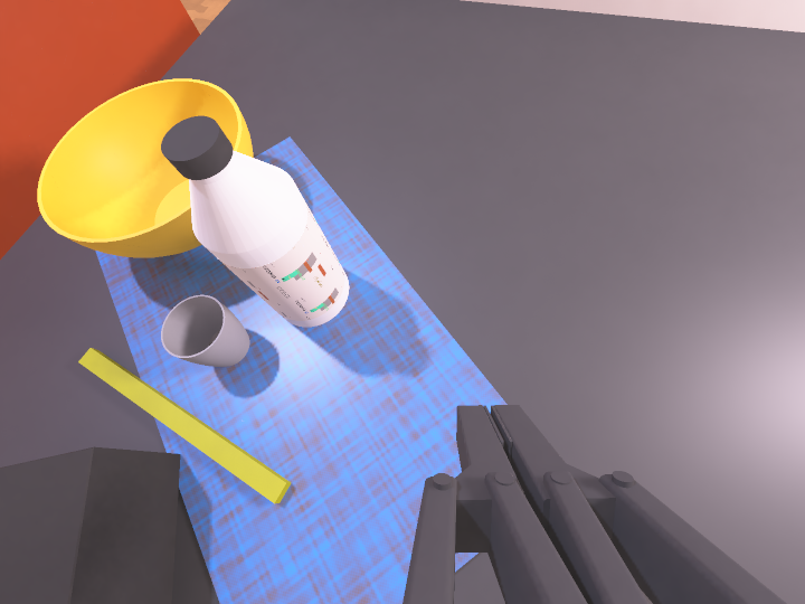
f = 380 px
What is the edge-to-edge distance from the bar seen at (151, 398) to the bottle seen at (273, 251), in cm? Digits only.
10

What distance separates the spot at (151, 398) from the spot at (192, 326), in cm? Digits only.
7

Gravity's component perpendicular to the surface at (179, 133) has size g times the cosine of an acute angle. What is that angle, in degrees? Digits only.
0

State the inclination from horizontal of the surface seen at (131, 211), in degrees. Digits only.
46

